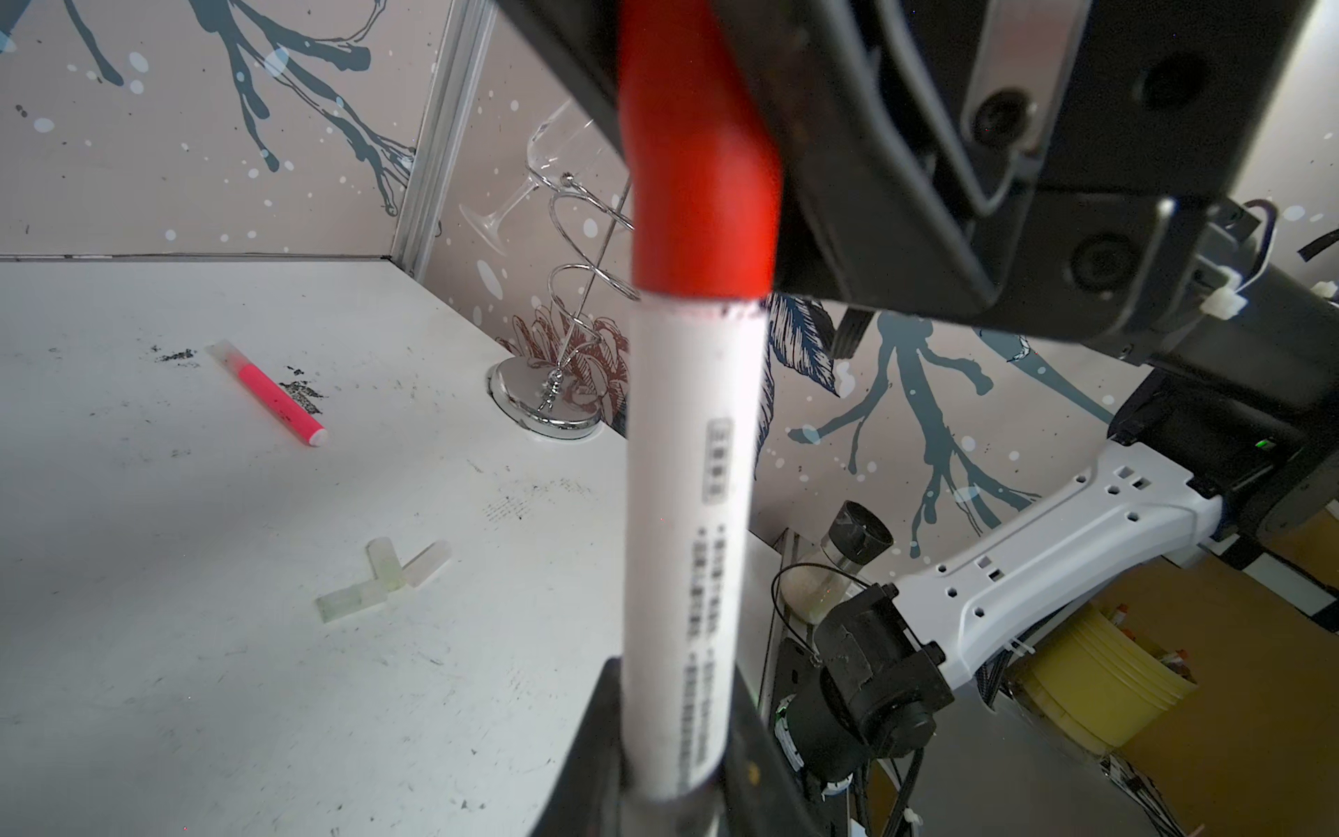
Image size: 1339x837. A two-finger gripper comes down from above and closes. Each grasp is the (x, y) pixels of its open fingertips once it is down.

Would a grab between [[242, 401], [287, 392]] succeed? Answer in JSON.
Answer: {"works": true}

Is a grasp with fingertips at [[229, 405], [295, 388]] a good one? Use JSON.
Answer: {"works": true}

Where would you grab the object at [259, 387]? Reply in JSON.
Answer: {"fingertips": [[223, 405], [305, 392]]}

